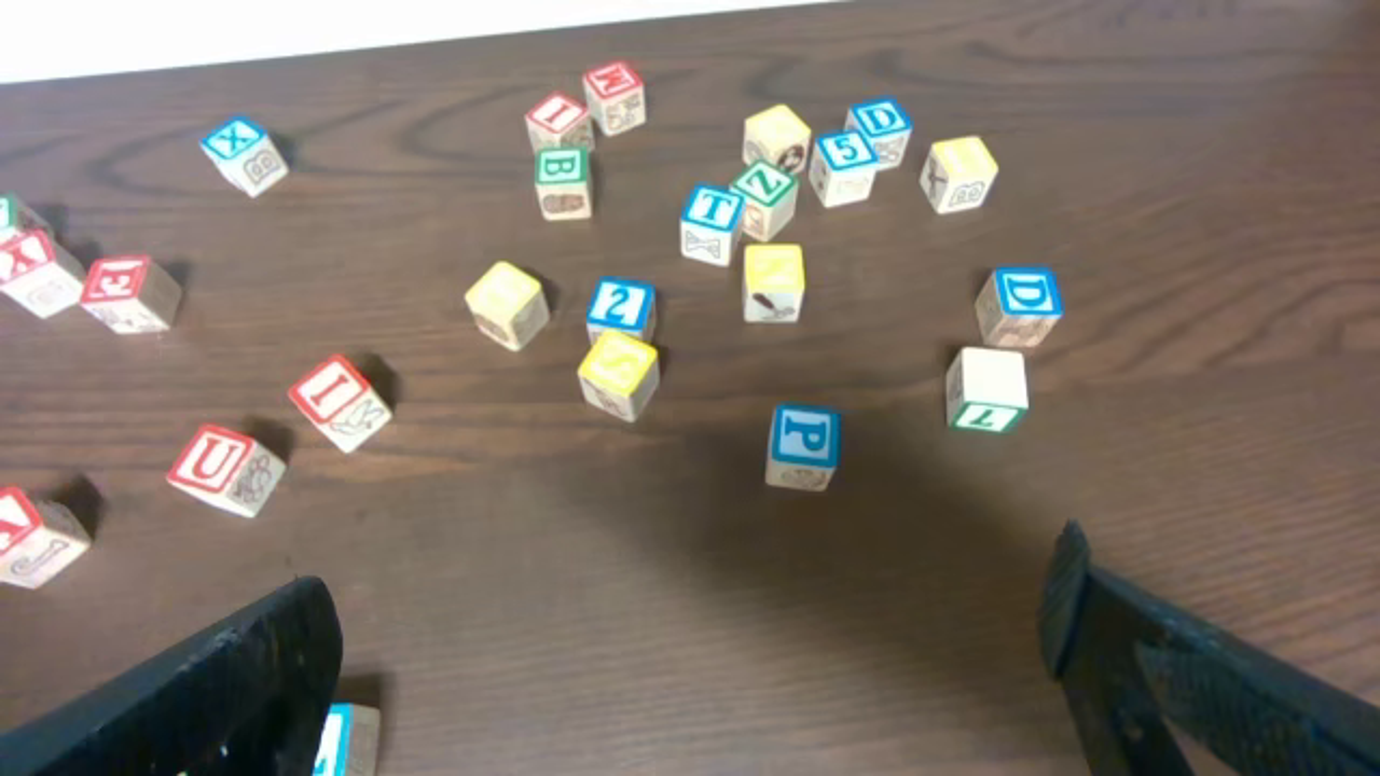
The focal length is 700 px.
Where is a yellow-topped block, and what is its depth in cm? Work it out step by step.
Position in the image: (619, 358)
Edges: (591, 349), (645, 376)
Span in pixels = √((645 - 591)² + (376 - 349)²) = 60 px
Real span ≈ 3.0 cm
Distance from the camera = focal length × real span / span in pixels = 700 × 3.0 / 60 = 35.0 cm
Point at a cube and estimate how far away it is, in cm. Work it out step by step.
Position in the image: (227, 470)
Edges: (211, 502), (243, 436)
Span in pixels = √((243 - 211)² + (502 - 436)²) = 73 px
Real span ≈ 3.2 cm
Distance from the camera = focal length × real span / span in pixels = 700 × 3.2 / 73 = 30.7 cm
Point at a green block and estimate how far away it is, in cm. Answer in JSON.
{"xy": [563, 162], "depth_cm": 40.8}
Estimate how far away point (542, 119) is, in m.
0.427
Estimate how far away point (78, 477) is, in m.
0.348
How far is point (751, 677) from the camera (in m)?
0.299
